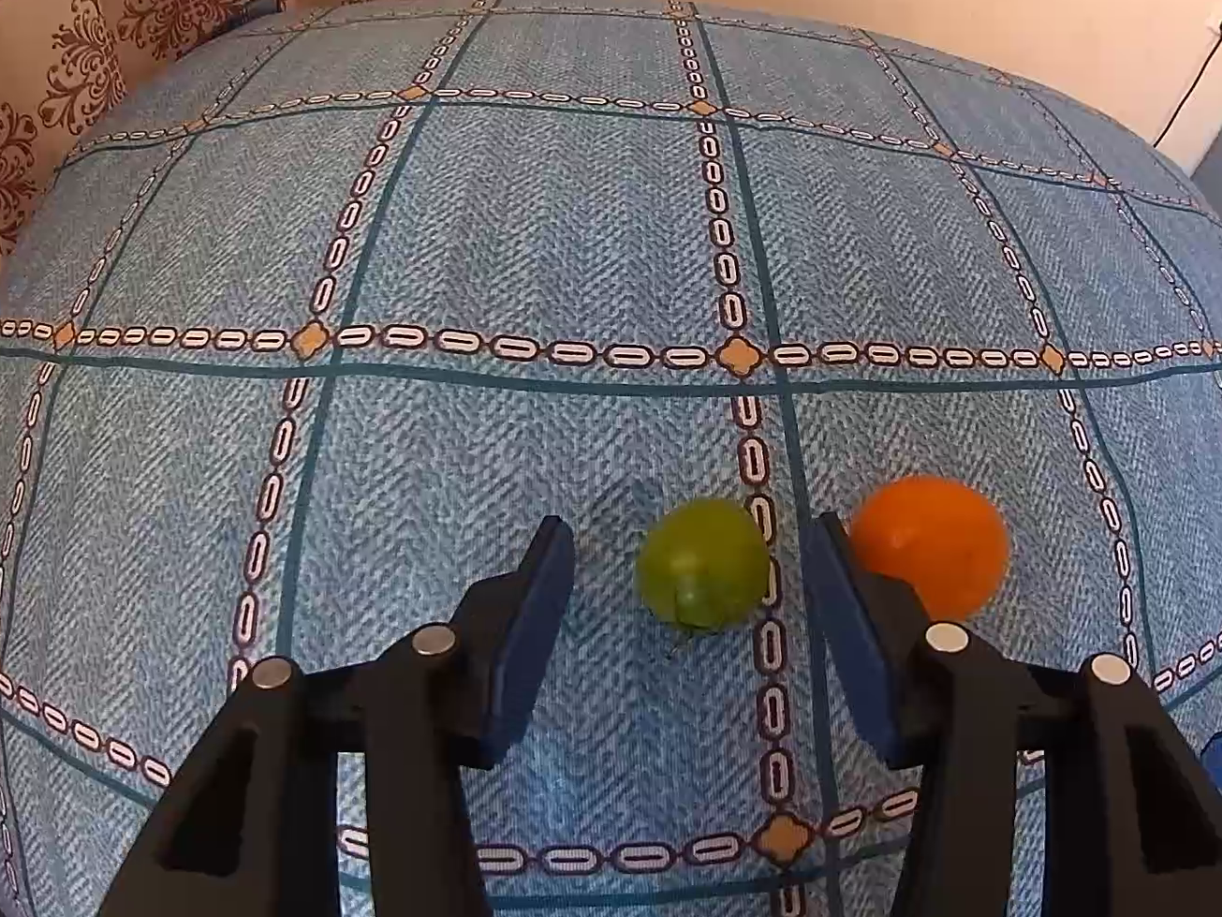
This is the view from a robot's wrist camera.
Let's figure out how wide the green fruit at x=702, y=573 is. Report lengths in inches. Tell me briefly.
=> Best guess: 1.1 inches.
What's the distance to the orange fruit at x=931, y=543 from the camera position, in inches? Tell me briefly.
=> I'd estimate 4.6 inches.
In terms of distance to the camera, which is greater: the green fruit at x=702, y=573 or the tabletop at x=528, y=249? Tell me briefly.
=> My answer is the tabletop.
